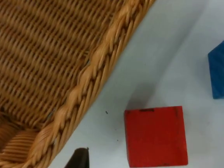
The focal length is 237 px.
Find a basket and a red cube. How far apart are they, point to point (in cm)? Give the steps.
Basket: pixel (88, 82), depth ~ 19.2 cm
Red cube: pixel (156, 136), depth ~ 19.8 cm
Gap in the image plane ~ 7.2 cm
Depth gap = 19.8 - 19.2 = 0.6 cm
Total distance = sqrt(gap in the image plane**2 + depth gap**2) = sqrt(7.2**2 + 0.6**2) = 7.2 cm
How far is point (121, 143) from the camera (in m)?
0.25
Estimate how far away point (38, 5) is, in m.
0.26
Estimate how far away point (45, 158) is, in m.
0.19
